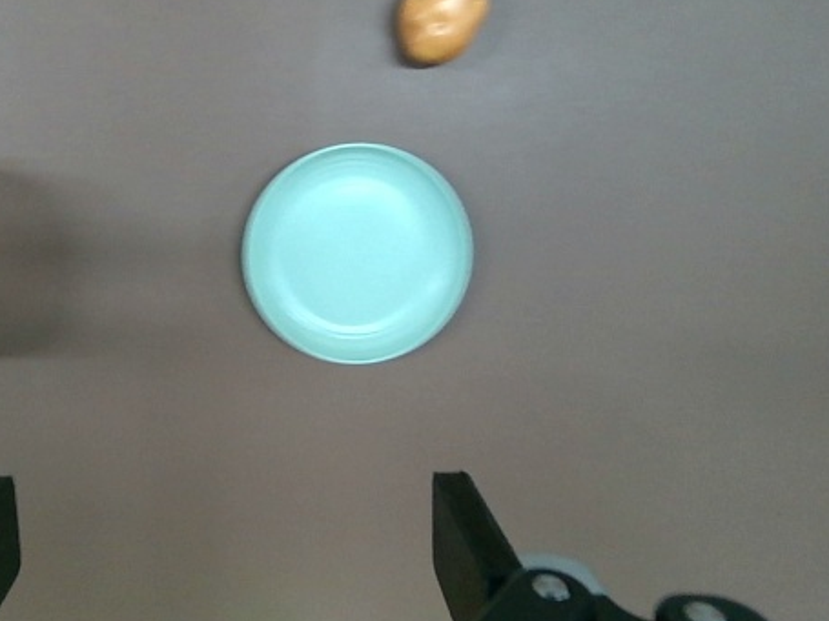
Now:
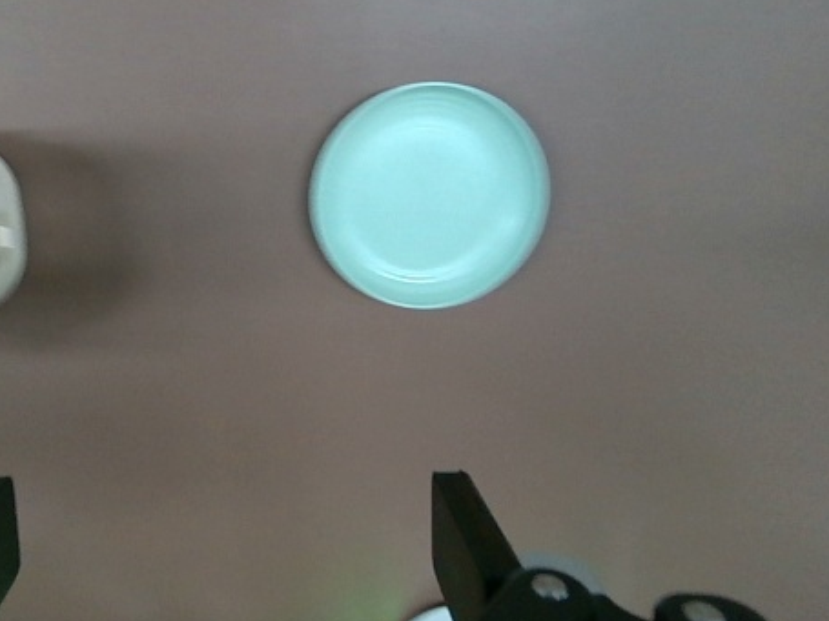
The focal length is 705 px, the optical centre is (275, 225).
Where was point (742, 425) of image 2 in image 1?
[654, 505]
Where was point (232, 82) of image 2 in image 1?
[179, 129]
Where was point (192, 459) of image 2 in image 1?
[107, 499]
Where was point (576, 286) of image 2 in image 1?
[496, 353]
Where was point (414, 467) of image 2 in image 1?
[330, 524]
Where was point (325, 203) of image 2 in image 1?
[257, 250]
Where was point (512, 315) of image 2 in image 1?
[434, 377]
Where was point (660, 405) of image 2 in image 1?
[575, 479]
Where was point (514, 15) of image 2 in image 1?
[447, 89]
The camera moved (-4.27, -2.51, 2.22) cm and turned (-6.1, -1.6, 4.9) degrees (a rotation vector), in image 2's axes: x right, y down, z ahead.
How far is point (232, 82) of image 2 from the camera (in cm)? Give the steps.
In image 1: (179, 129)
Lens distortion: small
With the camera's turn undone = (179, 129) rotated by (6.1, 1.6, -4.9) degrees = (186, 60)
Shift in x = 186 - 232 = -46 px
Pixels from centre = 186 - 275 = -89 px
Depth = (focal length × move right - pixels from centre × move ahead) / shift = (705 × (-4.27) - (-89) × 2.22) / (-46) = (-3010.35 - (-197.58)) / (-46) = -2812.77 / (-46) = 61.1 cm
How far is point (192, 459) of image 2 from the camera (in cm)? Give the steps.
In image 1: (107, 499)
Lens distortion: small
With the camera's turn undone = (107, 499) rotated by (6.1, 1.6, -4.9) degrees = (153, 426)
Shift in x = 153 - 192 = -39 px
Pixels from centre = 153 - 275 = -122 px
Depth = (focal length × move right - pixels from centre × move ahead) / shift = (705 × (-4.27) - (-122) × 2.22) / (-39) = (-3010.35 - (-270.84)) / (-39) = -2739.51 / (-39) = 70.2 cm
